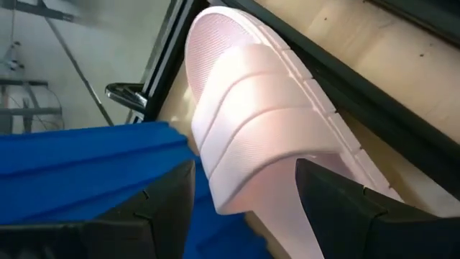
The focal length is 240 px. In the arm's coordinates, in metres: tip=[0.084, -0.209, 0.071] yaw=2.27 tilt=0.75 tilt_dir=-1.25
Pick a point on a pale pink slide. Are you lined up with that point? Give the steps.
Pale pink slide: pixel (251, 137)
Going straight down, the gripper lands at: (257, 165)
Gap right in the picture ≈ -0.006 m
Gap up in the picture ≈ 0.013 m
Picture right, in the arm's axes = (cos(yaw), sin(yaw)) = (cos(2.27), sin(2.27)) = (-0.644, 0.765)
Picture up, in the arm's axes = (-sin(yaw), cos(yaw)) = (-0.765, -0.644)
Move = gap right × picture right + gap up × picture up = -0.006 × (-0.644, 0.765) + 0.013 × (-0.765, -0.644) = (-0.006, -0.013) m
New position = tip + move = (0.084, -0.209) + (-0.006, -0.013) = (0.078, -0.222) m
Distance to move = √((-0.006)² + (-0.013)²) = 0.014 m
Lined up (within 0.02 m)? 0.014 < 0.02, so yes
